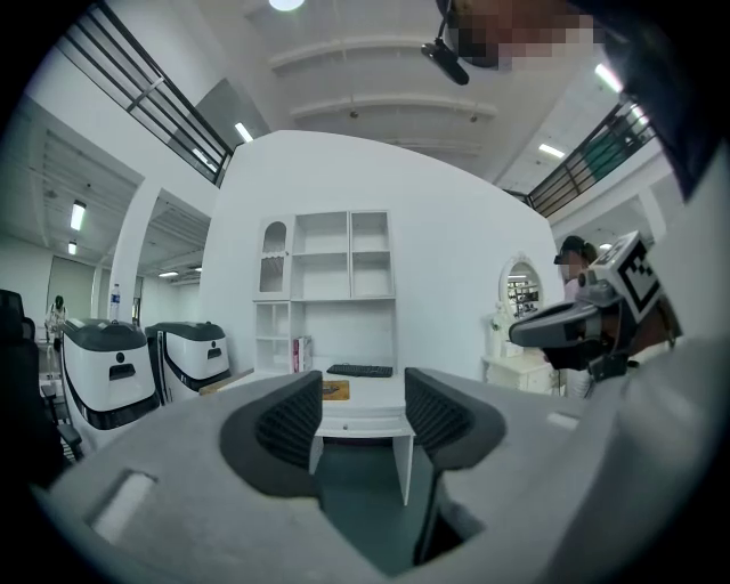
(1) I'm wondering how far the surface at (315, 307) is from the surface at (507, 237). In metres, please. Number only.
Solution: 1.858
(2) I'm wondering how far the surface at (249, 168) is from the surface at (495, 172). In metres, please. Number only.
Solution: 5.426
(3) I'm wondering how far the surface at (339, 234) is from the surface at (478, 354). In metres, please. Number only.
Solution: 1.512
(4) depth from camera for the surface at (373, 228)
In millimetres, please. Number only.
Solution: 1378
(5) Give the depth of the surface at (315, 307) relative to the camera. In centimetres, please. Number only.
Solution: 135.1
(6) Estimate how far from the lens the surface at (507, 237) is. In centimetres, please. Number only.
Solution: 132.9
